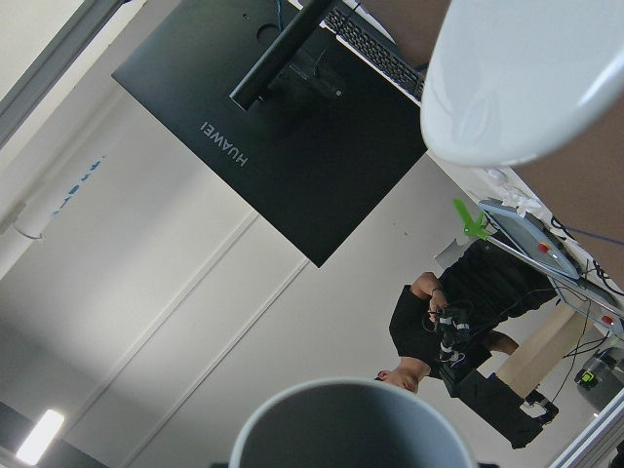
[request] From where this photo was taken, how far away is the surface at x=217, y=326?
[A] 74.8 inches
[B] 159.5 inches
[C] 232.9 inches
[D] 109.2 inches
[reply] D
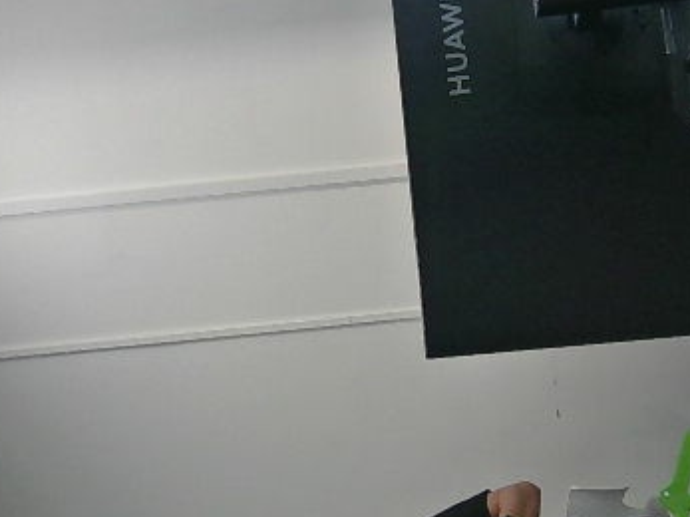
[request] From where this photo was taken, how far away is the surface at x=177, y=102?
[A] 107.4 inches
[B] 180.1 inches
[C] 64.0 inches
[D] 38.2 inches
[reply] A
